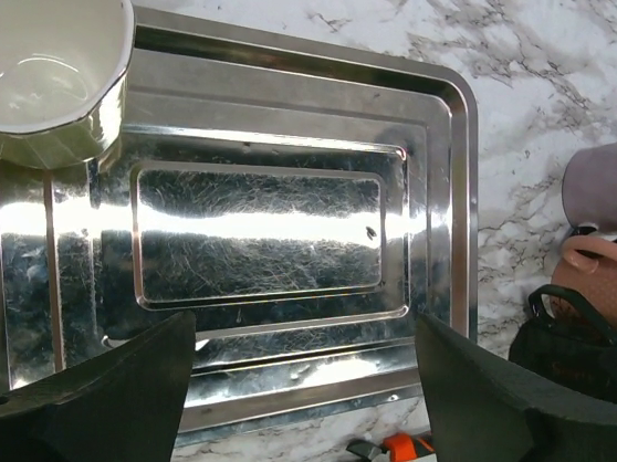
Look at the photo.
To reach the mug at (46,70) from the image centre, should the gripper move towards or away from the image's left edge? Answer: towards
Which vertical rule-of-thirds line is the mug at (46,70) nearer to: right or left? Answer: left
